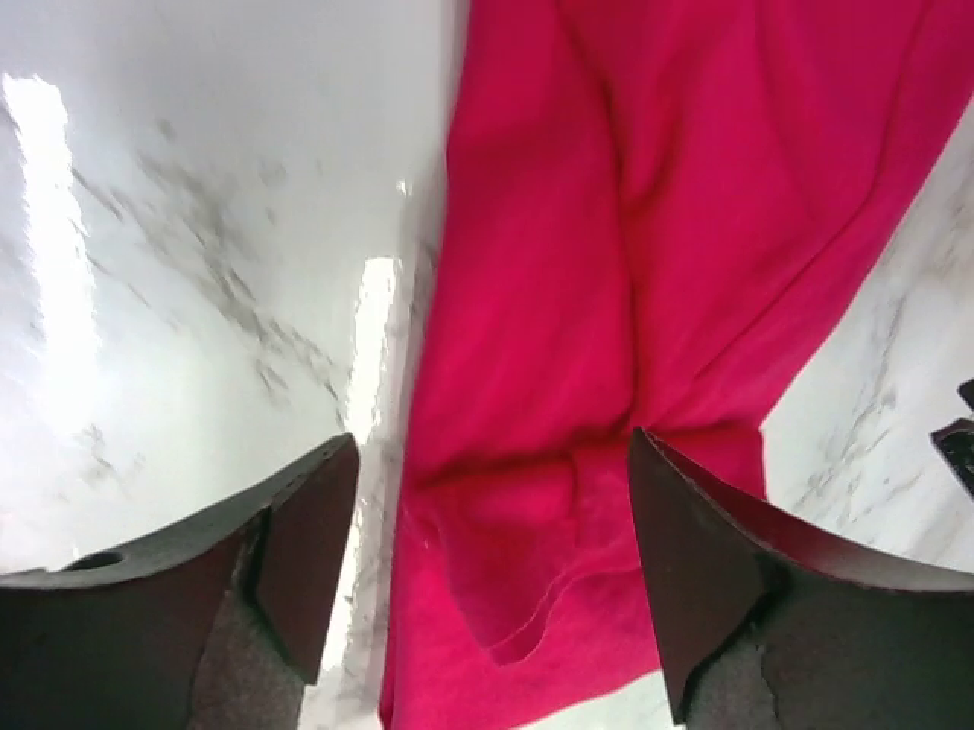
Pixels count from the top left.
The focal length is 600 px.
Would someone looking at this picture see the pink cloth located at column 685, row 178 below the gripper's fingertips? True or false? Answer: False.
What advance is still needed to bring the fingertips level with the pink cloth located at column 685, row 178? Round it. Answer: That'd be 9 centimetres.
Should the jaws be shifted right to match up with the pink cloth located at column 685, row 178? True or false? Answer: True
